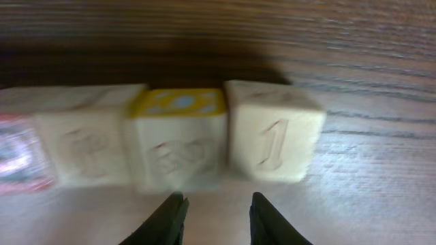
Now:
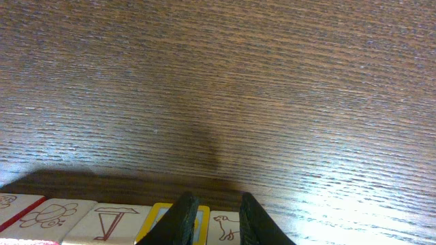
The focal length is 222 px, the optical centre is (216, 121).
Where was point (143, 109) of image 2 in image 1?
out of view
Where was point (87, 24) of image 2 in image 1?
out of view
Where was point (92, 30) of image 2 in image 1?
out of view
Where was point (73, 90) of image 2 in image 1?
out of view
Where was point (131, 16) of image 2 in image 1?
out of view
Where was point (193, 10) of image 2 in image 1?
out of view
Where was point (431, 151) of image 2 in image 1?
out of view
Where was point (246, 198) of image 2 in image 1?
on the gripper
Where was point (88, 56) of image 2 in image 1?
out of view
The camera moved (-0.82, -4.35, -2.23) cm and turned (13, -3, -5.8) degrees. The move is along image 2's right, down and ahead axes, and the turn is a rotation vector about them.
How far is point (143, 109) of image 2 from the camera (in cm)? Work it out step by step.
Same point in image 1: out of view, so can't triangulate
Depth: about 11.1 cm
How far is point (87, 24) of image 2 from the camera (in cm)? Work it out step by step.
Same point in image 1: out of view, so can't triangulate
Depth: about 10.3 cm
